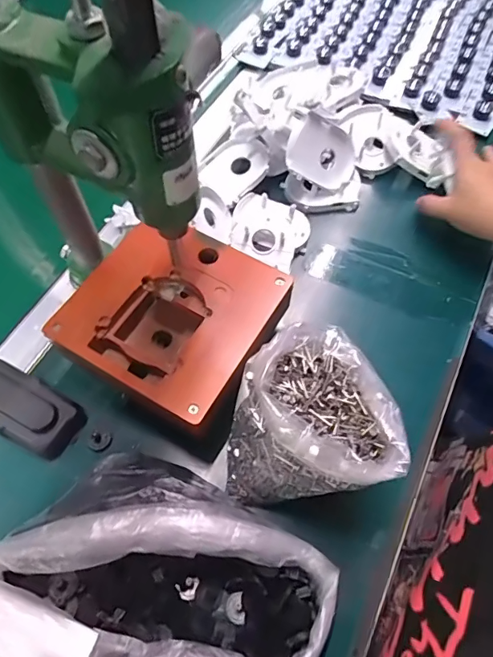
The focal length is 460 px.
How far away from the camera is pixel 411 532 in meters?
0.361

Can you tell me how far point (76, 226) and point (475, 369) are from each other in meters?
0.554

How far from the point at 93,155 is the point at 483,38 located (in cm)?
64.2

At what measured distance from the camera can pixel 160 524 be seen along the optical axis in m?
0.308

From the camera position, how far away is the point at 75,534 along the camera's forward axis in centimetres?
30.0

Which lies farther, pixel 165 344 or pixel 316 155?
pixel 316 155

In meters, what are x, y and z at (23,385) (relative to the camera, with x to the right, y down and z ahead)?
(-0.190, 0.048, 0.390)

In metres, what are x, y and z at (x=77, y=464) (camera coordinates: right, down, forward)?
(-0.144, 0.116, 0.388)

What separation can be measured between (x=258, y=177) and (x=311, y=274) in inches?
4.72

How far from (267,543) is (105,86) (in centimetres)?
29.2

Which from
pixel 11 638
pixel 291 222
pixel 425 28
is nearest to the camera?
pixel 11 638

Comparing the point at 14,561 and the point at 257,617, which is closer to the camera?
the point at 14,561

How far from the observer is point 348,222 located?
1.667ft

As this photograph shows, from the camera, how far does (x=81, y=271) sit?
41.8 cm

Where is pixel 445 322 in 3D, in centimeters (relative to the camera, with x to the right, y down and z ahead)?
(19.5, -0.6, 44.7)

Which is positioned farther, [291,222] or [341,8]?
[341,8]

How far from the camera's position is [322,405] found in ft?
1.080

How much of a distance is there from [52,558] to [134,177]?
241mm

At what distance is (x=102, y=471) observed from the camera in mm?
355

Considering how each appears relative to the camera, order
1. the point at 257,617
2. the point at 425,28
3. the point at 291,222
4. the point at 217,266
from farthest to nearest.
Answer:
the point at 425,28 → the point at 291,222 → the point at 217,266 → the point at 257,617

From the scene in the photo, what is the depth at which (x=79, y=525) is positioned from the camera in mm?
304

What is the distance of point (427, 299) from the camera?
461mm

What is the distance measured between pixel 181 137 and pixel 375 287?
0.290m
